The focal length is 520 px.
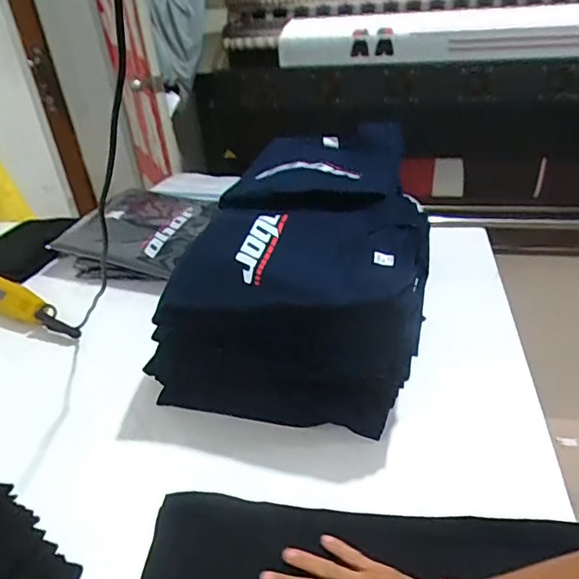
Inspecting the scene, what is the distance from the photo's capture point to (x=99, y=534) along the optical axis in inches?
26.40

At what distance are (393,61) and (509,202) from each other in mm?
880

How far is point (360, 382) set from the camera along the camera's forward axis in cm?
69.7

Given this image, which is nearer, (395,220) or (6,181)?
(395,220)

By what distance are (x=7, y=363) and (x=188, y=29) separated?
1.74 m

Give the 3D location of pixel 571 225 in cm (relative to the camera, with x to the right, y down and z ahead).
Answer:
(126.3, -28.7, 232.7)

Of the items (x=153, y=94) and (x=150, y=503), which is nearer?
(x=150, y=503)

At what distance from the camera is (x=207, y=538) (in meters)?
0.60

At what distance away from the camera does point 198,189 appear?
1.56m

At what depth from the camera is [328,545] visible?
0.59 meters

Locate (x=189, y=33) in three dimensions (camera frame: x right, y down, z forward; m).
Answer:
(-0.418, -1.077, 2.184)

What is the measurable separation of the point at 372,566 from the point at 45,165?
1.68 m

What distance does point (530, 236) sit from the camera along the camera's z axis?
2322mm

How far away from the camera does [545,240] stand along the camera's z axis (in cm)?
241.3

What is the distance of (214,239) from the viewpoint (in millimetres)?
732

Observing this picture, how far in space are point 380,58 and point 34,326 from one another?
1725 mm

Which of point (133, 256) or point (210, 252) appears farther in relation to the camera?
point (133, 256)

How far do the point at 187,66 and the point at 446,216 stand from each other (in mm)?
1435

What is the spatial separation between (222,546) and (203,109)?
7.282 ft

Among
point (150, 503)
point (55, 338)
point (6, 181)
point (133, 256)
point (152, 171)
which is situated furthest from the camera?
point (152, 171)

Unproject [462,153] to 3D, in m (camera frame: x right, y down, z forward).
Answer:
(0.657, -0.516, 1.977)

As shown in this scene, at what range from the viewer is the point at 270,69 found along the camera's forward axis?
7.343ft

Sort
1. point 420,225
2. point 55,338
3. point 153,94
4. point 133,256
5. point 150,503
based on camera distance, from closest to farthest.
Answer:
point 150,503
point 420,225
point 55,338
point 133,256
point 153,94
